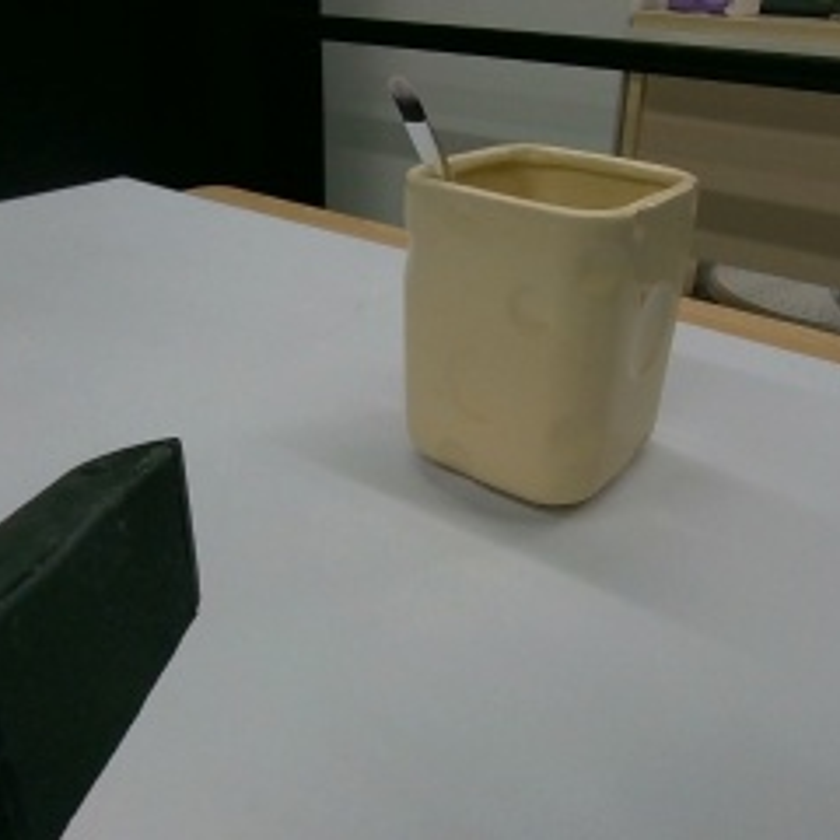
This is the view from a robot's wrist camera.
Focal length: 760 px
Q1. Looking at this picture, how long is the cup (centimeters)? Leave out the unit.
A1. 13

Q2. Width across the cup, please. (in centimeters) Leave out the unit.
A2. 9

